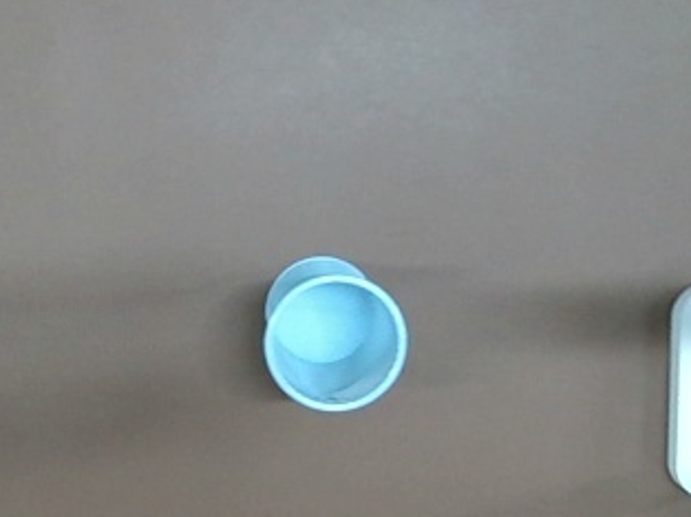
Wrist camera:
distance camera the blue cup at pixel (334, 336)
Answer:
That's 0.633 meters.
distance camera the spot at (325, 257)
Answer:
That's 0.633 meters.
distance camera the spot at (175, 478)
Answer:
That's 0.641 meters.
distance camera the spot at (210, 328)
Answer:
That's 0.630 meters.
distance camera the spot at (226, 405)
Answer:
That's 0.639 meters.
